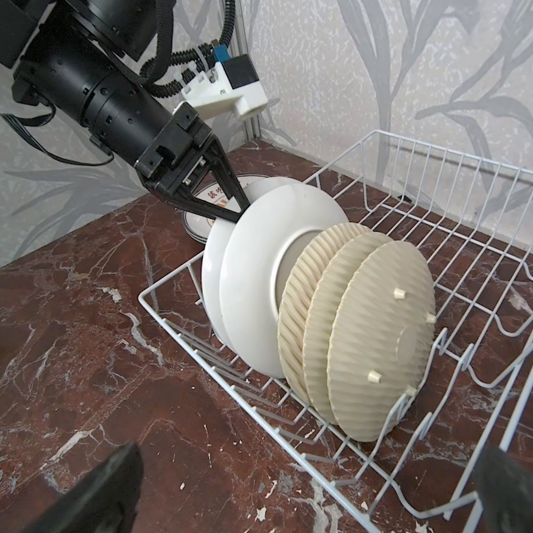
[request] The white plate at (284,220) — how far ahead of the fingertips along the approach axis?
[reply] The white plate at (284,220): 10.1in.
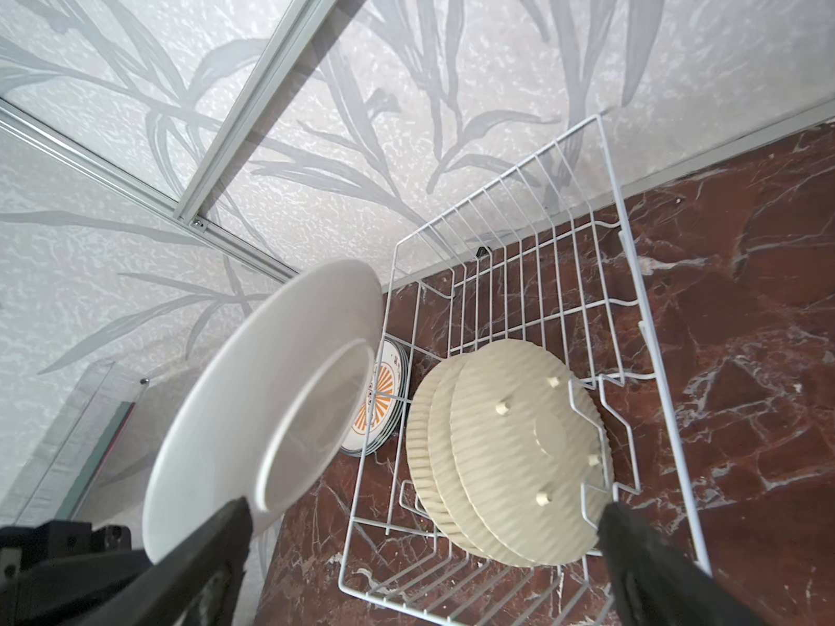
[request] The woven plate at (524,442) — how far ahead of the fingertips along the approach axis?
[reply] The woven plate at (524,442): 5.9in.
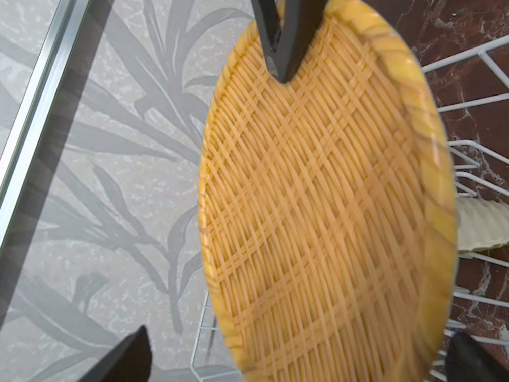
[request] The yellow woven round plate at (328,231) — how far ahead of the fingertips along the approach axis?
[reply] The yellow woven round plate at (328,231): 2.1in.
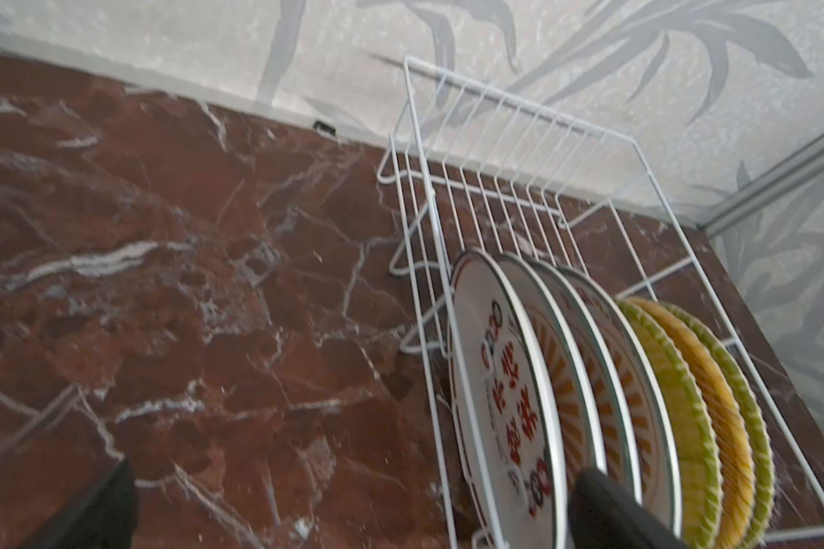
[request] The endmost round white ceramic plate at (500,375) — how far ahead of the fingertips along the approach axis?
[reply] The endmost round white ceramic plate at (500,375): 6.5in.
